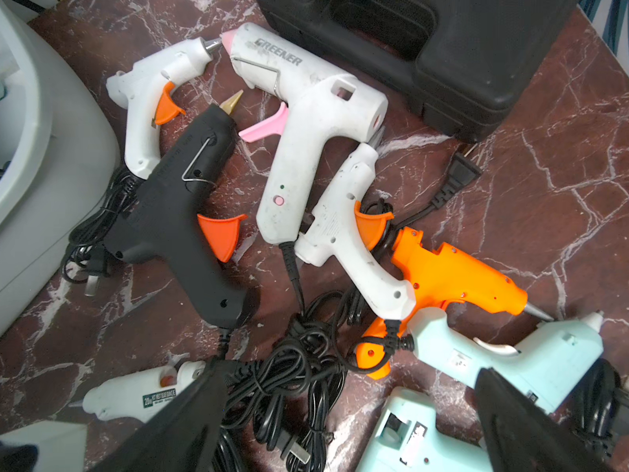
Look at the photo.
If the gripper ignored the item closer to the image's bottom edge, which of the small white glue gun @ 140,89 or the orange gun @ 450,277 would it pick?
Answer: The small white glue gun
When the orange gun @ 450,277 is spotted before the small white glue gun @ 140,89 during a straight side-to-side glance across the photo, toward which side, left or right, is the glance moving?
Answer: Left
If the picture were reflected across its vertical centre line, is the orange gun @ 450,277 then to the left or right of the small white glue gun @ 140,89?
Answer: Left
